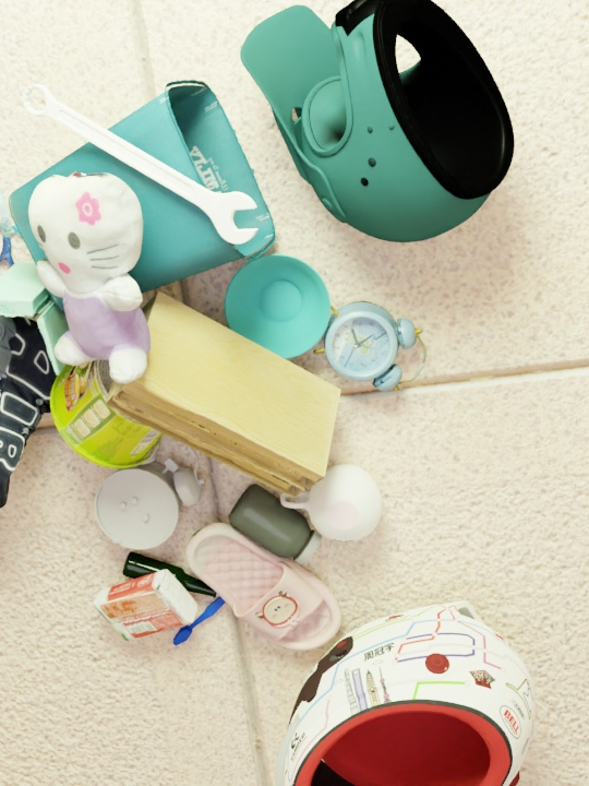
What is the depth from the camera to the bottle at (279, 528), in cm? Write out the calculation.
Opposite edges: (237, 500), (314, 552)
Real size across the line of sight ≈ 11.4 cm
Size in pixels = sqrt((314 - 237)^2 + (552 - 500)^2) = 93 px
Focal length ≈ 1000 px
Depth = focal length * real size / size in pixels = 1000 * 11.4 / 93 = 122.6 cm
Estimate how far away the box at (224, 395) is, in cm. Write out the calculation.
Opposite edges: (148, 356), (331, 450)
Real size across the line of sight ≈ 22.9 cm
Size in pixels = sqrt((331 - 148)^2 + (450 - 356)^2) = 206 px
Depth = focal length * real size / size in pixels = 1000 * 22.9 / 206 = 111.2 cm
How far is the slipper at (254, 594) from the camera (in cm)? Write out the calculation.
Opposite edges: (191, 538), (334, 636)
Real size across the line of sight ≈ 21.6 cm
Size in pixels = sqrt((334 - 191)^2 + (636 - 538)^2) = 173 px
Depth = focal length * real size / size in pixels = 1000 * 21.6 / 173 = 124.9 cm
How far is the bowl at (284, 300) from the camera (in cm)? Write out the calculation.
Opposite edges: (224, 306), (331, 306)
Real size across the line of sight ≈ 12.4 cm
Size in pixels = 331 - 224 = 107 px
Depth = focal length * real size / size in pixels = 1000 * 12.4 / 107 = 115.9 cm
